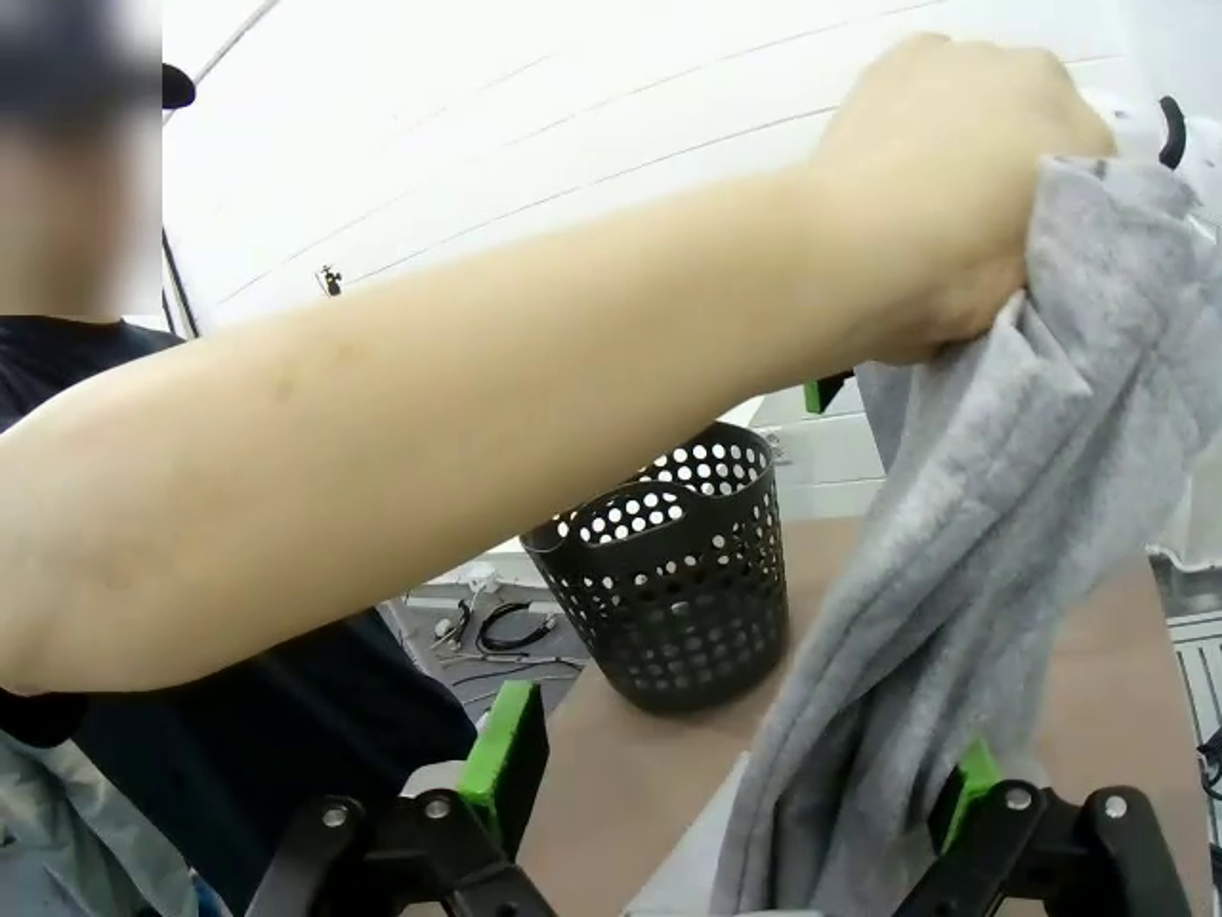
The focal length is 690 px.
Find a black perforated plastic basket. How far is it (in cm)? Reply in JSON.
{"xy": [663, 572], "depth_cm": 51.9}
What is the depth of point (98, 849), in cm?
120.6
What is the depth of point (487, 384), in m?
0.143
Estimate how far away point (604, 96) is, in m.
1.555
